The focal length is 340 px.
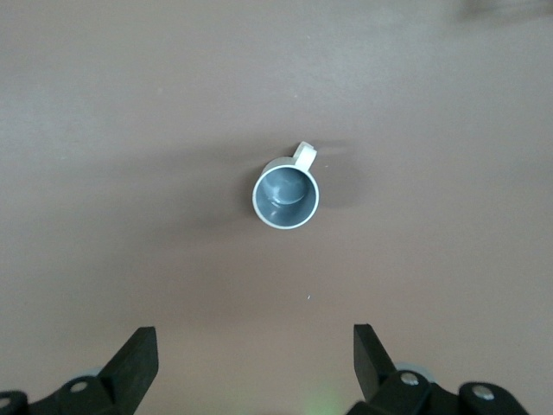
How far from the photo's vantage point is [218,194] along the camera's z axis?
52.6cm

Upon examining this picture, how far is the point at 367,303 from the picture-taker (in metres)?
0.574

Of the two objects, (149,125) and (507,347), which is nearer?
(149,125)

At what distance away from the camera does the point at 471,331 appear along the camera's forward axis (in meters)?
0.585

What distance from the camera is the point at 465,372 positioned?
2.002 ft

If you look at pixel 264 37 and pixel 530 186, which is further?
pixel 530 186

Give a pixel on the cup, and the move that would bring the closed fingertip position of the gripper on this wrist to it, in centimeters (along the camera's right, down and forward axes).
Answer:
(286, 195), offset (2.3, -8.0, 34.5)

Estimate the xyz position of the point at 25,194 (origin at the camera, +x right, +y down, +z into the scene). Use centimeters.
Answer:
(-40.8, -2.4, 53.4)

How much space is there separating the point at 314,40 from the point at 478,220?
0.372 m

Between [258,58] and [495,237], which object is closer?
[258,58]

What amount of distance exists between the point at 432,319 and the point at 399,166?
28.1cm

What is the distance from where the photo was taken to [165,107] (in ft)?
1.606

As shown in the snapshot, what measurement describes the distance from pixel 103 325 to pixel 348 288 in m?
0.446

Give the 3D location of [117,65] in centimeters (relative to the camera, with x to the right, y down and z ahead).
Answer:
(-23.0, -20.5, 47.4)

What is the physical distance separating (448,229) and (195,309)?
0.445 m

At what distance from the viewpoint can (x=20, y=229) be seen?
0.552m

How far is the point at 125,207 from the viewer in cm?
53.7

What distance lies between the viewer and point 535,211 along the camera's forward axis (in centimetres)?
51.8
